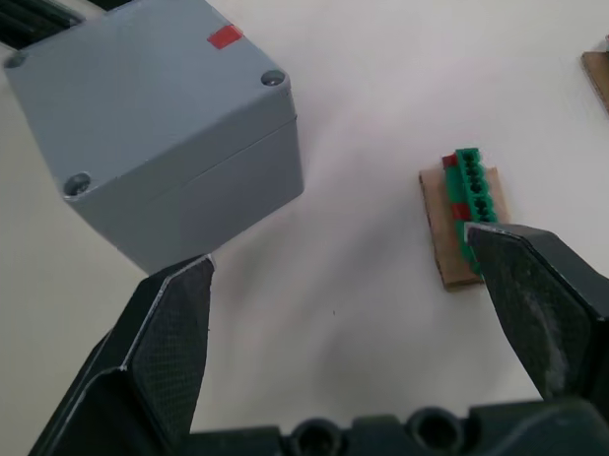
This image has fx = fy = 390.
Query: Which one is farther, camera-wise: the spot at (372, 155) or the spot at (402, 355)?
Result: spot at (372, 155)
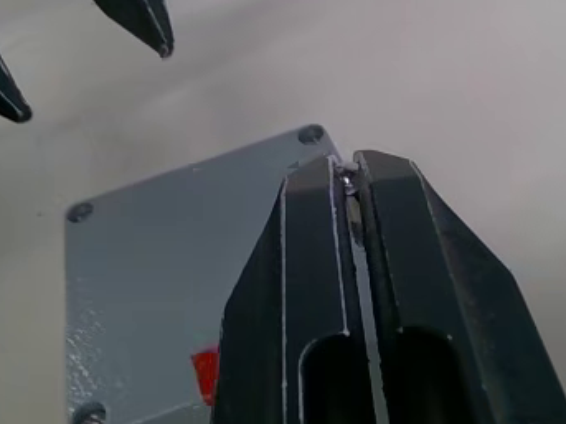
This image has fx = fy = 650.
Query: Which one is farther, camera-wise: the spot at (228, 96) or the spot at (304, 258)?
Result: spot at (228, 96)
